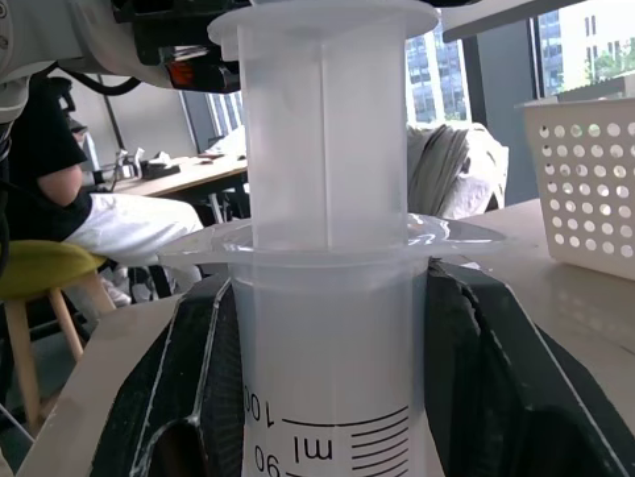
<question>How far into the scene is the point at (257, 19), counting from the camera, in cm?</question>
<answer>Its depth is about 7.8 cm.</answer>
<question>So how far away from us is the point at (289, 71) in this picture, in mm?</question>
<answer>Depth: 79 mm.</answer>
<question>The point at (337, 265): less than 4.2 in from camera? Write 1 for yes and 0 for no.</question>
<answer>1</answer>
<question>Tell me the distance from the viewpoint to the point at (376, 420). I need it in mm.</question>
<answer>I'd say 86 mm.</answer>
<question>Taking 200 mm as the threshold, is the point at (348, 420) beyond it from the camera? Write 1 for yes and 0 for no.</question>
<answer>0</answer>
